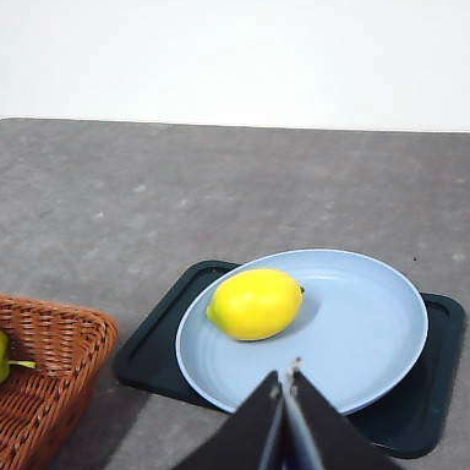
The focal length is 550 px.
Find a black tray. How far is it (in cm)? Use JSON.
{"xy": [404, 421], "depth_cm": 38.5}
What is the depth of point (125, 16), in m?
0.807
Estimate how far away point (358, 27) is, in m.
0.706
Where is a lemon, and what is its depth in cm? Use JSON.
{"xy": [257, 301], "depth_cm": 43.1}
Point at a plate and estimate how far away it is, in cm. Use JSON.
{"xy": [358, 332], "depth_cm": 45.2}
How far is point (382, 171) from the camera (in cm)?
67.8
